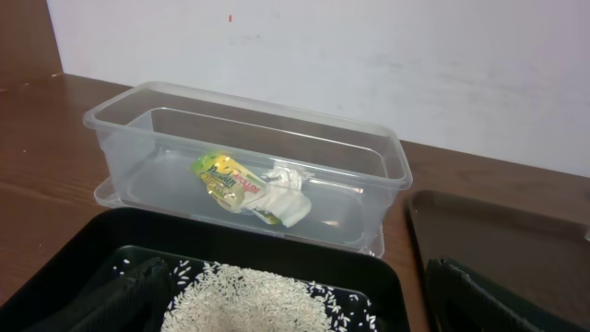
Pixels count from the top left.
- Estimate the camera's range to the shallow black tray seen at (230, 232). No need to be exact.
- 27 cm.
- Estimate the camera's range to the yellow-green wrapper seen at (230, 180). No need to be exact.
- 30 cm.
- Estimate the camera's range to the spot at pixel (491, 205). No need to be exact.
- 44 cm.
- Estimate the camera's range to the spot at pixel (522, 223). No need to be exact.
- 43 cm.
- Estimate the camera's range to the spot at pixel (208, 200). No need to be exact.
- 32 cm.
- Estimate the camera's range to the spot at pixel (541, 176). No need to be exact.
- 58 cm.
